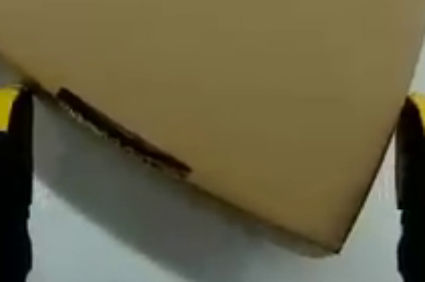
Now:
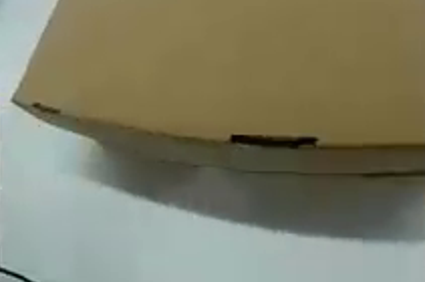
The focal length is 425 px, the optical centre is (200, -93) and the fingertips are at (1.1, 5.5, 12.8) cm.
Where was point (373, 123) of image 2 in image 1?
[264, 177]
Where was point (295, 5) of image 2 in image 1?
out of view
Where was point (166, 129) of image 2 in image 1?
out of view
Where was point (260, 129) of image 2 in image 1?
[105, 104]
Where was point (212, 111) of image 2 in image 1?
[55, 34]
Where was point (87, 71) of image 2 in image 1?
out of view
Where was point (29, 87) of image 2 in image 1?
out of view
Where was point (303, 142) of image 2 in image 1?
[160, 159]
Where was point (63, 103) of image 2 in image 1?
out of view
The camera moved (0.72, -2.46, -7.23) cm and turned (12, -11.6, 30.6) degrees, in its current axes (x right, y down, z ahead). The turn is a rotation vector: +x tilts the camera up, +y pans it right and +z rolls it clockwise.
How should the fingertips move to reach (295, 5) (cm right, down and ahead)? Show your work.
In image 1: out of view, so can't triangulate
Depth by eye ≈ 19.6 cm
Right of the camera = (x - centre x) × depth / focal length = (295 - 200) × 19.6 / 425 = 4.4 cm
Down from the camera = (y - centre y) × depth / focal length = (5 - (-93)) × 19.6 / 425 = 4.5 cm
From the fingertips = (right, down, depth) - fingertips = (4.4, 4.5, 19.6) - (1.1, 5.5, 12.8) = (3.3, -1.0, 6.8) cm
Between the fingers? no
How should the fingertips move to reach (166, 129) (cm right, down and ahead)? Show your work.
In image 1: out of view, so can't triangulate
Depth by eye ≈ 18.6 cm
Right of the camera ≈ -1.7 cm
Down from the camera ≈ 10.8 cm
From the fingertips = (right, down, depth) - fingertips = (-1.7, 10.8, 18.6) - (1.1, 5.5, 12.8) = (-2.8, 5.3, 5.8) cm
Between the fingers? no
